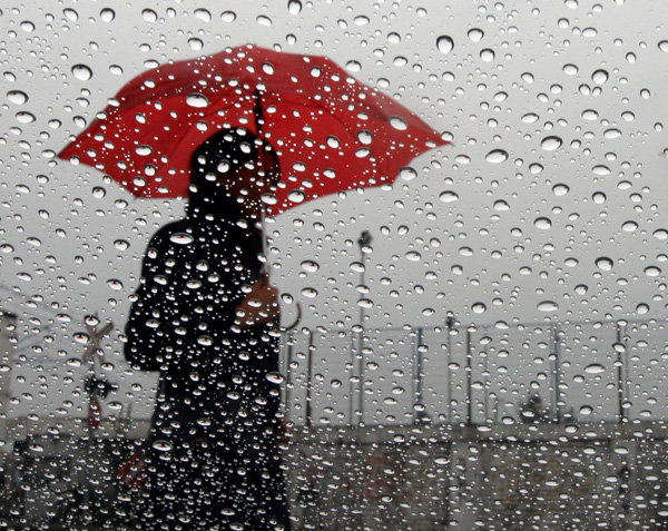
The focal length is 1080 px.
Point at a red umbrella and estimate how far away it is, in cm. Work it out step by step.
Position in the image: (253, 98)
Opposite edges: (79, 135), (443, 141)
Apparent size = √((443 - 79)² + (141 - 135)²) = 364 px
True size ≈ 94.0 cm
Depth = focal length · true size / apparent size = 1080 · 94.0 / 364 = 278.9 cm
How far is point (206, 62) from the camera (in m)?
2.737
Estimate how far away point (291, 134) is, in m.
2.786
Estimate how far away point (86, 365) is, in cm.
285.9
